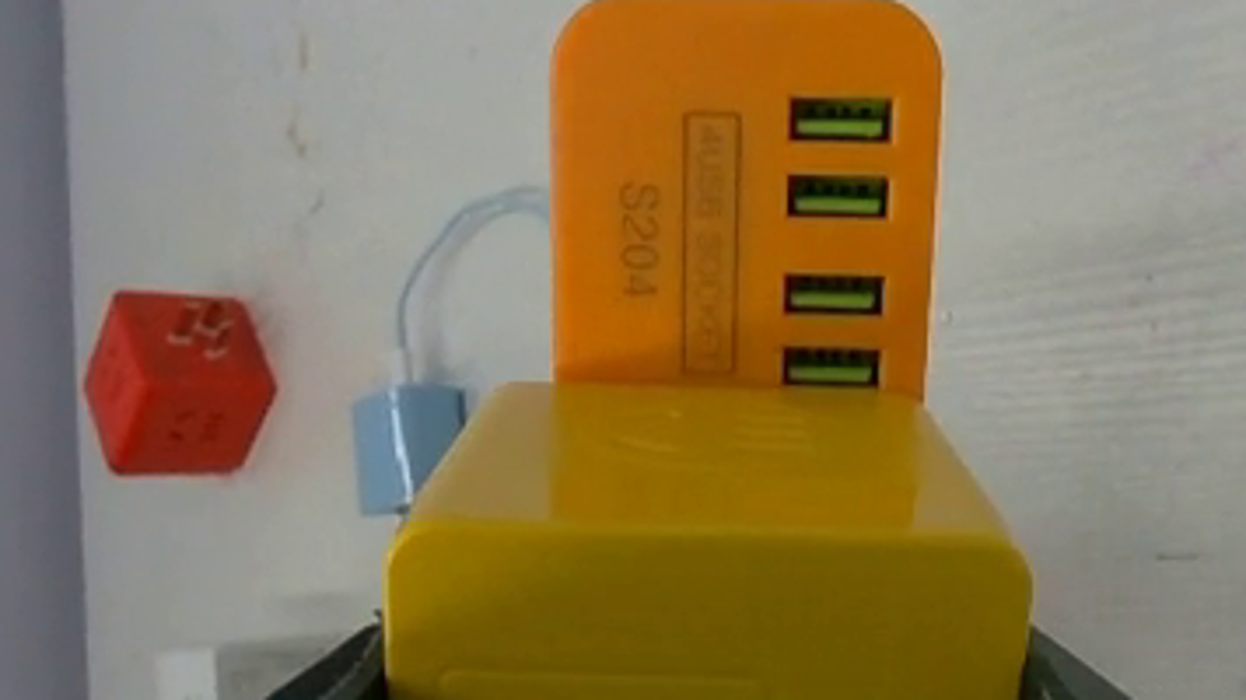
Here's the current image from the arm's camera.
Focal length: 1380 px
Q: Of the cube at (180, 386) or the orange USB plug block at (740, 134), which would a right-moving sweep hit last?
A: The orange USB plug block.
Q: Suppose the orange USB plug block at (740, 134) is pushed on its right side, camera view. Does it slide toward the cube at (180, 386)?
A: Yes.
